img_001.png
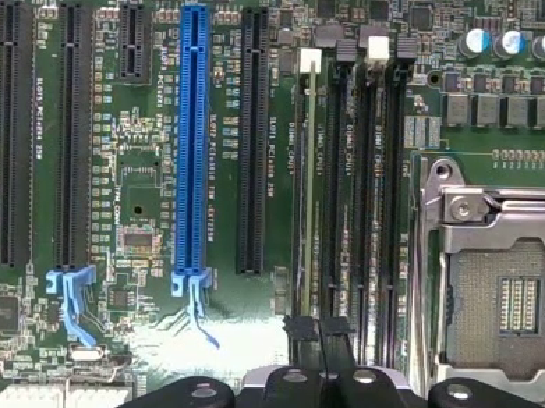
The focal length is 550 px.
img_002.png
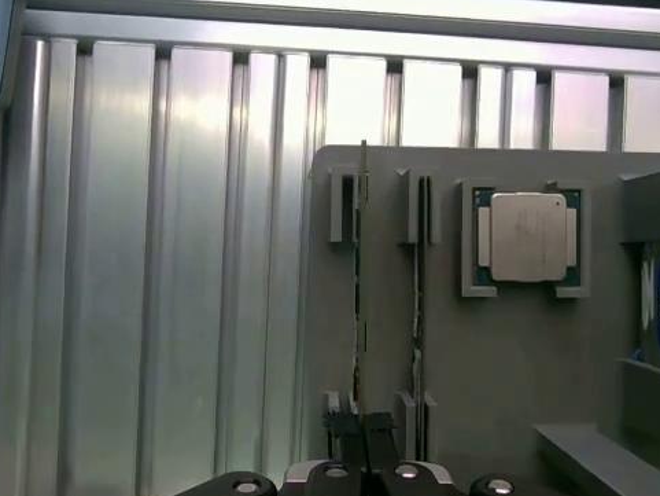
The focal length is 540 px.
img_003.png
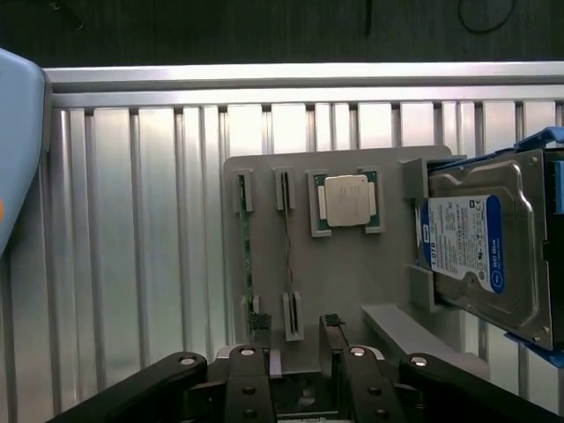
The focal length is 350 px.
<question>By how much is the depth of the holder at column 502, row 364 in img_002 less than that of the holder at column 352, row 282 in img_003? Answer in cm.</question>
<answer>4.1 cm.</answer>
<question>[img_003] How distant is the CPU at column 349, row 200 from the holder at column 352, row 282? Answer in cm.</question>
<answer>7.5 cm.</answer>
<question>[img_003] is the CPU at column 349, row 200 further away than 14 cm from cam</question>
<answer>Yes.</answer>
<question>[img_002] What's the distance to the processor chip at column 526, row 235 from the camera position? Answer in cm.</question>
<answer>26.1 cm.</answer>
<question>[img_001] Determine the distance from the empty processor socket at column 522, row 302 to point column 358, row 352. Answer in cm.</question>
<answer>6.0 cm.</answer>
